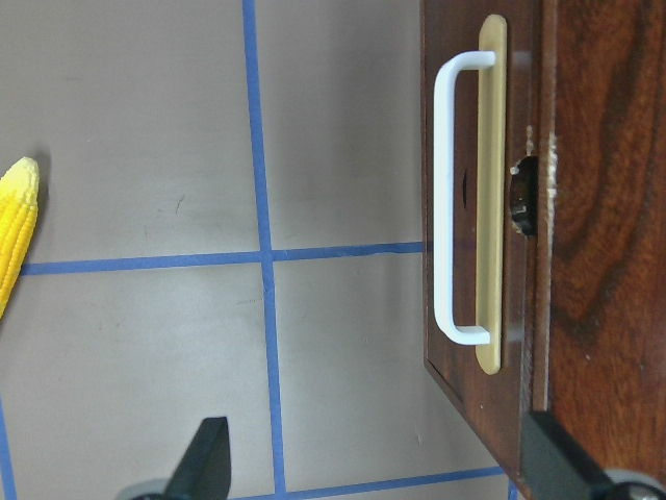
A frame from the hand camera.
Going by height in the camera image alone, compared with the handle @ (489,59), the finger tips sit lower.
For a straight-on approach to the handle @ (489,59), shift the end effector 71 mm right and 150 mm up.
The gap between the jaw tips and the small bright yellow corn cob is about 349 mm.
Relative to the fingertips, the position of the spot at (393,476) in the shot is lower.
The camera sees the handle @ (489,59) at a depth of 265 mm.
